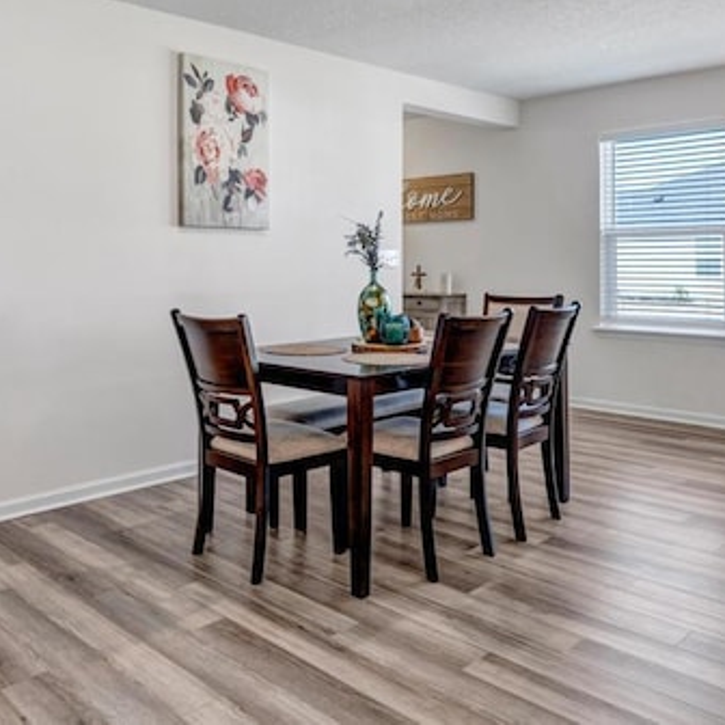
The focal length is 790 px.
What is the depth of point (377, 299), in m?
3.418
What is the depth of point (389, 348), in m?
3.287
